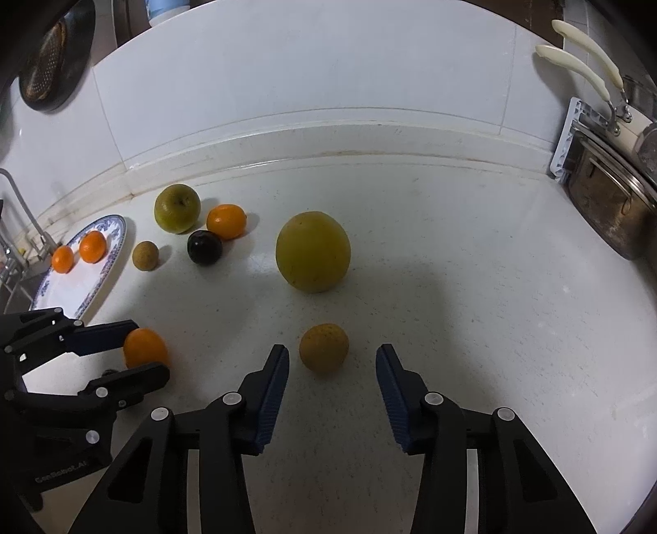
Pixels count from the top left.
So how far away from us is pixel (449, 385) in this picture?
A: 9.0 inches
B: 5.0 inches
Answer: B
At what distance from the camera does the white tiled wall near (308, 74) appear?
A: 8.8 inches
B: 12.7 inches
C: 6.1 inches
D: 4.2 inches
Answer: A
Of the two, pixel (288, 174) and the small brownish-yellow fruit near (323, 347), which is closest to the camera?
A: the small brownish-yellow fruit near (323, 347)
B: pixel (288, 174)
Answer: A
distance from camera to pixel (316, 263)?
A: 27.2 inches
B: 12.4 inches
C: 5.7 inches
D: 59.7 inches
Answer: C
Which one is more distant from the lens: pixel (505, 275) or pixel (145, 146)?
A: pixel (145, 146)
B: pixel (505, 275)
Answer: A
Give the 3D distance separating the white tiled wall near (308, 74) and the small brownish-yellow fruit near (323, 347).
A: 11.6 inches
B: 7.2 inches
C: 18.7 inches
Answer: A
